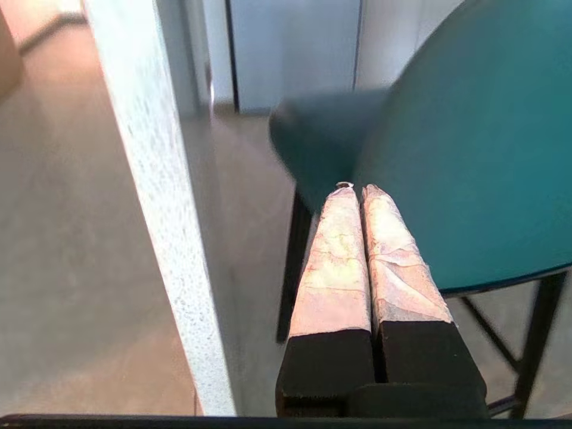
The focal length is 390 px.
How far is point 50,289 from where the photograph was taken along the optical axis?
1.111 meters

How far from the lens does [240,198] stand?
1.426 meters

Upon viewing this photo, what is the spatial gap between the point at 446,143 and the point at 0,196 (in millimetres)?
1633

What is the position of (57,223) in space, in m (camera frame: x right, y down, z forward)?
(-0.745, 0.029, 1.342)

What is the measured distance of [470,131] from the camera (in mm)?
250

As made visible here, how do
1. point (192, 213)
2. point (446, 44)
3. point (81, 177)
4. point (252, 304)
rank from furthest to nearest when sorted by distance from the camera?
point (81, 177) > point (252, 304) > point (192, 213) > point (446, 44)

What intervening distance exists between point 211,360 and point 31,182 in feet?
4.653

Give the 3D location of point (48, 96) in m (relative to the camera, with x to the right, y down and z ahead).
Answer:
(-1.221, -0.609, 2.129)

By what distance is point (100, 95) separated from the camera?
214.2 cm

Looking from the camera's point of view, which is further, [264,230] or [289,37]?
[289,37]

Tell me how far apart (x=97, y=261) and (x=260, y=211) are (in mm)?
518

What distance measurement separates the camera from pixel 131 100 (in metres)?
0.260

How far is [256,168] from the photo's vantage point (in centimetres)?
157.6

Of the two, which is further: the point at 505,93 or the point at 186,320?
the point at 186,320

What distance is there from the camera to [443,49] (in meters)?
0.229

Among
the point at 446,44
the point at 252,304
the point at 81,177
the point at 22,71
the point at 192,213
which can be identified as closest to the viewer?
the point at 446,44

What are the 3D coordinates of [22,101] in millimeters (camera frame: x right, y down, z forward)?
(-1316, -568, 2081)

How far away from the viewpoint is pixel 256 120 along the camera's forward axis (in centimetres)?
192.0

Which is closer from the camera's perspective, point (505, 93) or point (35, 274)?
point (505, 93)

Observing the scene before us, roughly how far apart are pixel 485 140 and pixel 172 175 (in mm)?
225

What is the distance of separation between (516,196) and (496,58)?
12.0 centimetres

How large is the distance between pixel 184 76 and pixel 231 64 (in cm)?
170.0

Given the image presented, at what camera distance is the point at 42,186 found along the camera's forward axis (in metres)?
1.512
